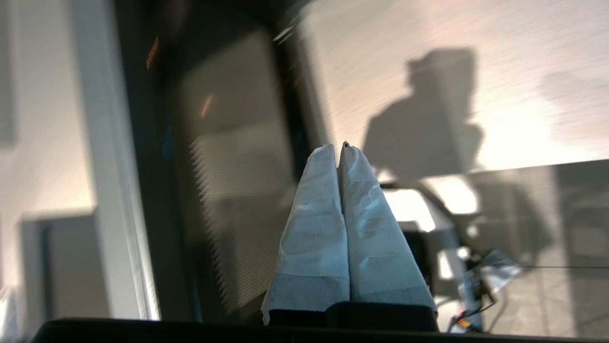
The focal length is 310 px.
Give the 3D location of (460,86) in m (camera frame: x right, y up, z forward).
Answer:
(0.170, 0.094, 0.334)

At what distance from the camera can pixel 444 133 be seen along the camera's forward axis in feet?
1.121

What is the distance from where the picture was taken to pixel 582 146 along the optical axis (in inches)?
11.45

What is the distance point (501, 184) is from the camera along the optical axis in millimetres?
968

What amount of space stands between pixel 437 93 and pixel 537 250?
882 mm

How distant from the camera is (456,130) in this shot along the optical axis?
336 mm

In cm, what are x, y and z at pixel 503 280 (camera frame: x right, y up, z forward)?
(62.8, -34.6, 96.5)

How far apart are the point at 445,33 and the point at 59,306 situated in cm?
101.6

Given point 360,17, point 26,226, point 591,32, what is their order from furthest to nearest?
point 26,226 → point 360,17 → point 591,32

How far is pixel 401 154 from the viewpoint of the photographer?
36.2 centimetres

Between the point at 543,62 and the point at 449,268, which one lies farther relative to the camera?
the point at 449,268

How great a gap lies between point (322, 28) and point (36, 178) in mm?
767

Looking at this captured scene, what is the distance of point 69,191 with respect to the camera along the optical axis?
2.163 feet

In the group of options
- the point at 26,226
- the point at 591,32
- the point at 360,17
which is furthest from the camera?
the point at 26,226

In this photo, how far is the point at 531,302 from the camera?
0.942m

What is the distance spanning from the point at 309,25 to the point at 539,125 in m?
0.293

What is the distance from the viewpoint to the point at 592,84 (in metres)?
0.287

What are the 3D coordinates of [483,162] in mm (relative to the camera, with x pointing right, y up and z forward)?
(190, 10, 327)

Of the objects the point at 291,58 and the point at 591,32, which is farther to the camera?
the point at 291,58

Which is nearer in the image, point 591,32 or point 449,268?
point 591,32

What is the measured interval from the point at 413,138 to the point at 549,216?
846 mm

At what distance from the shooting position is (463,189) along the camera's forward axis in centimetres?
101.7

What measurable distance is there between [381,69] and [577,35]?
7.38 inches
